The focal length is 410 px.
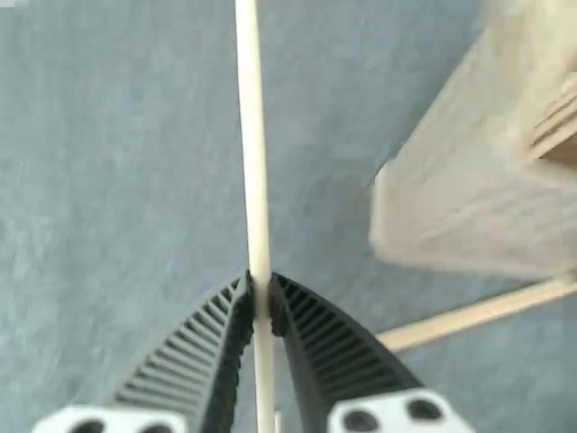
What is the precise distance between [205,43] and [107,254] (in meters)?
0.180

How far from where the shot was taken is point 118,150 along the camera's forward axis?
11.78 inches

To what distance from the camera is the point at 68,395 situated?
253mm

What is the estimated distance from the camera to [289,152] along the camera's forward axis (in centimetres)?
30.6

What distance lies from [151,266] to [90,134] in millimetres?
110

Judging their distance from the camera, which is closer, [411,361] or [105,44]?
[411,361]

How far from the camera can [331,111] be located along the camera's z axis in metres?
0.316

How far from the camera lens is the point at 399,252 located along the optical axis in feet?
0.919

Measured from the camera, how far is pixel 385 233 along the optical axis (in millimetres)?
287

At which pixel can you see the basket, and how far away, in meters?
[487, 189], 0.167 meters

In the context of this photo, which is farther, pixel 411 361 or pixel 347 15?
pixel 347 15

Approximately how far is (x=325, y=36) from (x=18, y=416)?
13.50 inches

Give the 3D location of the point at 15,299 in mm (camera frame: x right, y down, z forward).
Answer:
(-178, 54, 268)

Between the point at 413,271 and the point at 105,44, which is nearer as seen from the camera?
the point at 413,271

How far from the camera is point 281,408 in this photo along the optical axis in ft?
0.848

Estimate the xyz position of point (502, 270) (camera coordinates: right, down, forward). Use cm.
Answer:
(15.3, 3.7, 28.9)

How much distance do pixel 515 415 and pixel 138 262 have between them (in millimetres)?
269

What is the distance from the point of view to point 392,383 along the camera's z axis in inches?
3.25
